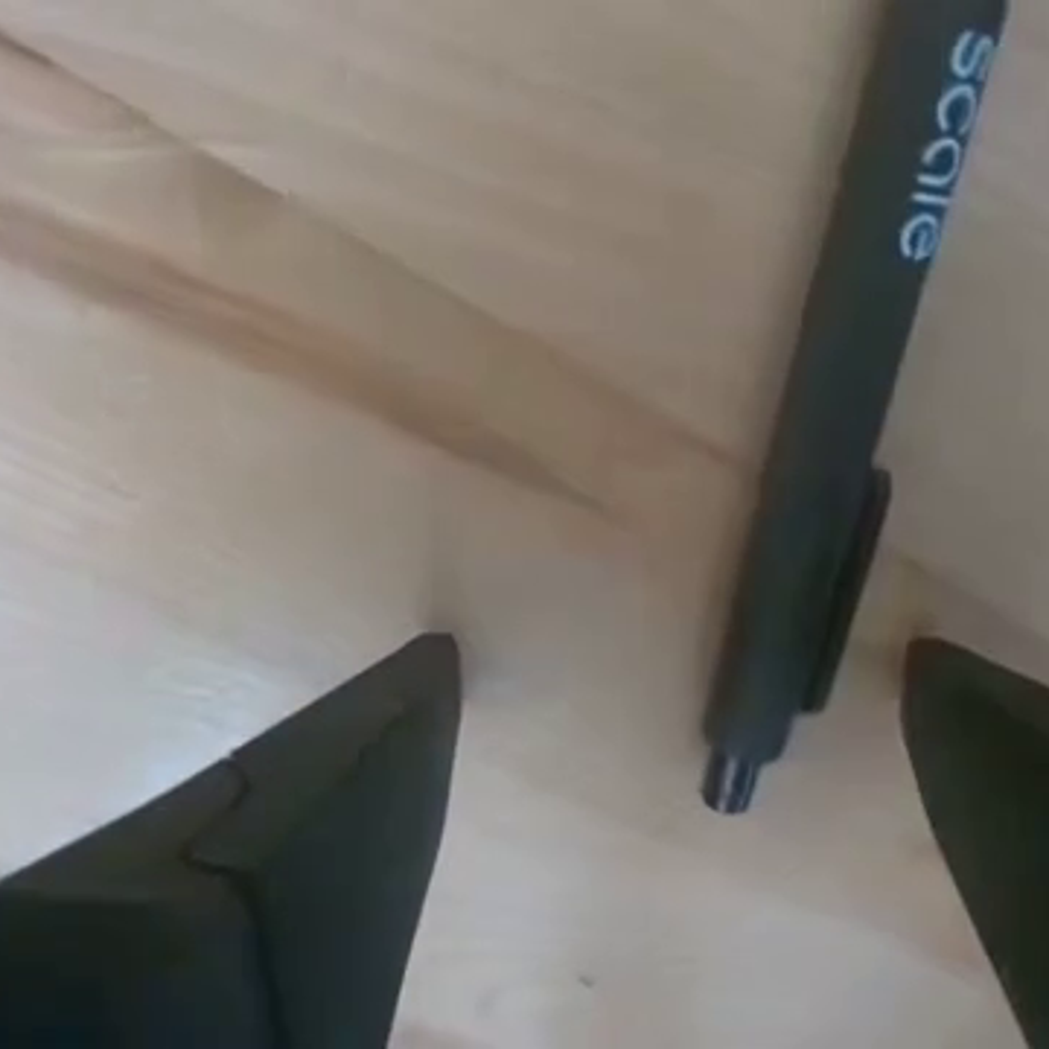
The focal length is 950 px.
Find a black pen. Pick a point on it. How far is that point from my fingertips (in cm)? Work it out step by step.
Where the fingertips would meet: pixel (701, 684), depth ≈ 10.9 cm
Black pen: pixel (834, 438), depth ≈ 9.7 cm
Forward = object depth - fingertip depth = 9.7 - 10.9 = -1.2 cm
Right of the fingertips ≈ 1.2 cm
Down from the fingertips ≈ -2.7 cm
Straight-line distance = √(forward² + right² + down²) = √((-1.2)² + 1.2² + (-2.7)²) = 3.2 cm
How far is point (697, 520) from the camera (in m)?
0.106
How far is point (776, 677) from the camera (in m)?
0.110
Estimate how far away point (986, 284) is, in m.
0.094
